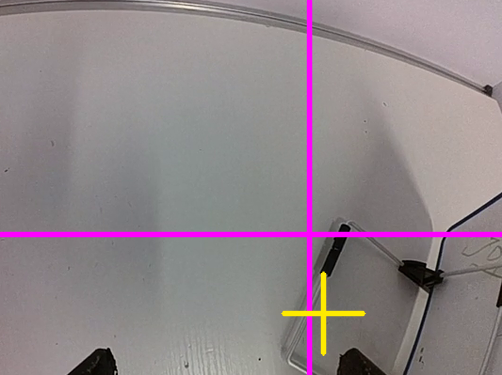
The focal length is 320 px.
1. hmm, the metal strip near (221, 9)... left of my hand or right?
left
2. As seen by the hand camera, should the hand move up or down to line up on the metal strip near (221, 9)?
up
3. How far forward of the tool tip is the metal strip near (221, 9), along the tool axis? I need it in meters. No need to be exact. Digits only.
0.38
